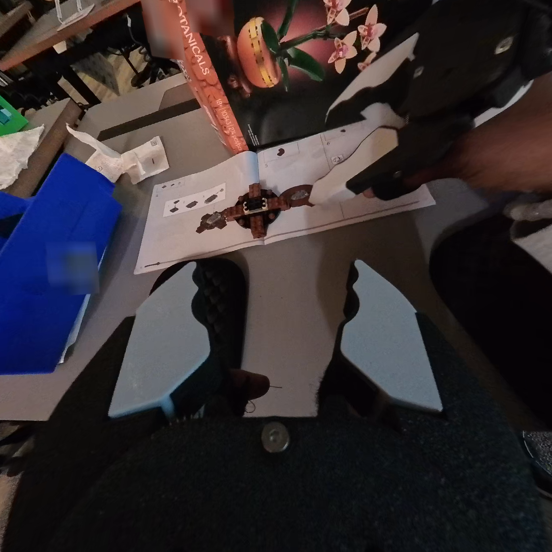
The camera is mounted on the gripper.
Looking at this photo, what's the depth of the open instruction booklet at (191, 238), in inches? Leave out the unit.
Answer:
13
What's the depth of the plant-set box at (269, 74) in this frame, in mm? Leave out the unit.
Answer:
284
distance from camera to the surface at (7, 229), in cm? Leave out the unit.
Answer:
36
